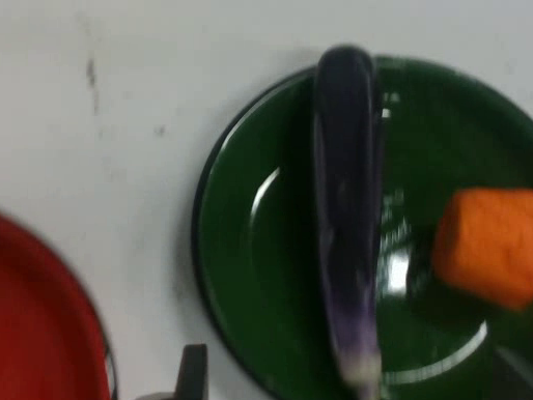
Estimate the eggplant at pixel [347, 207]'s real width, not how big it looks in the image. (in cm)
3.3 centimeters
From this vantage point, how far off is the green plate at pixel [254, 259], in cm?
36.7 centimeters
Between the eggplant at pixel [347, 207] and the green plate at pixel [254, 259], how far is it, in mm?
65 millimeters
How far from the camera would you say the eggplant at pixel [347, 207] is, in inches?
13.2 inches
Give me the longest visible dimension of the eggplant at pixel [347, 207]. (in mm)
185 millimeters
